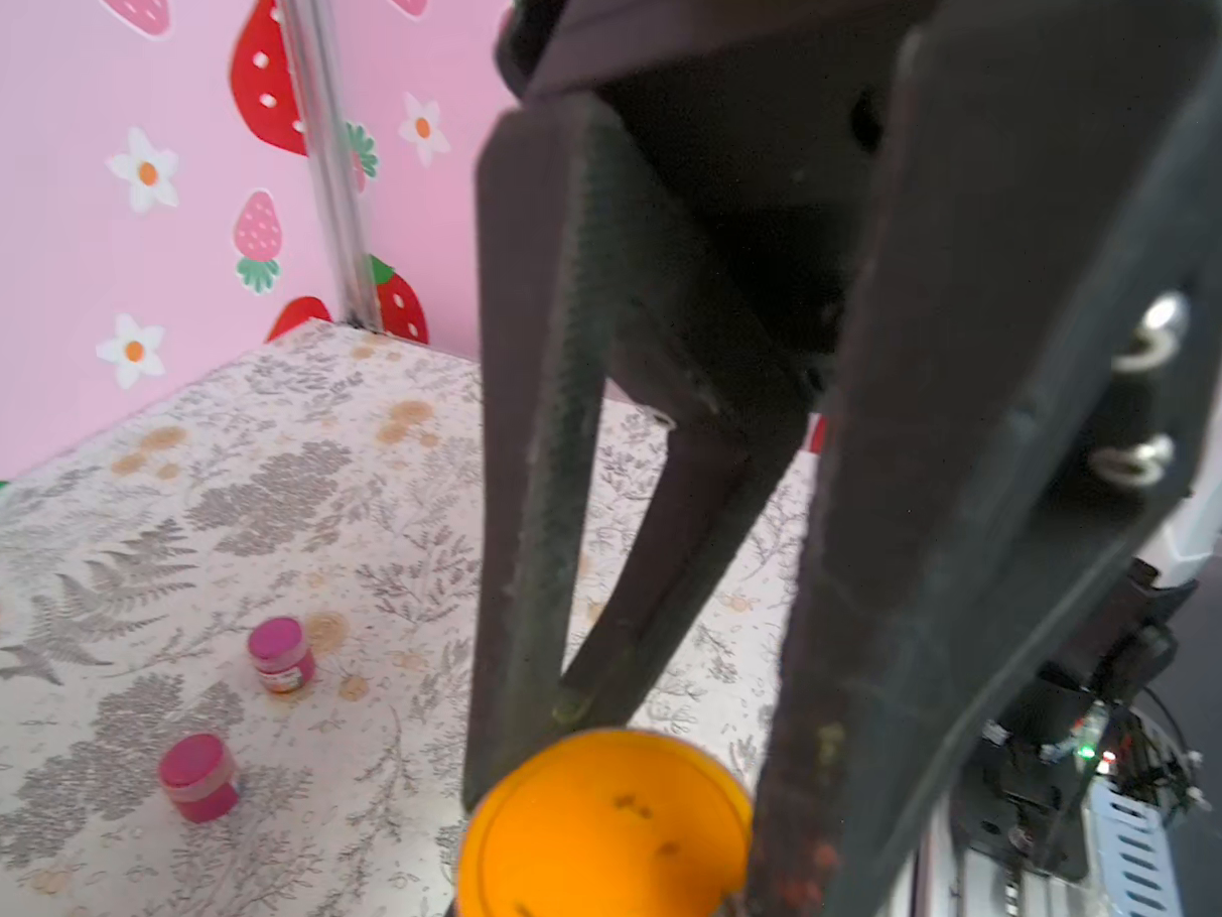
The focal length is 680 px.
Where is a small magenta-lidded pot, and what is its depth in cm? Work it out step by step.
Position in the image: (199, 768)
Edges: (181, 739), (219, 816)
Apparent span = √((219 − 181)² + (816 − 739)²) = 86 px
Real span ≈ 4.3 cm
Depth = focal length × real span / apparent span = 680 × 4.3 / 86 = 34.0 cm
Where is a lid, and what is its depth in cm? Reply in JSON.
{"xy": [602, 861], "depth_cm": 6.9}
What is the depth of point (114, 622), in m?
0.47
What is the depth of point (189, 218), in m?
0.64
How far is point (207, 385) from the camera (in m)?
0.69
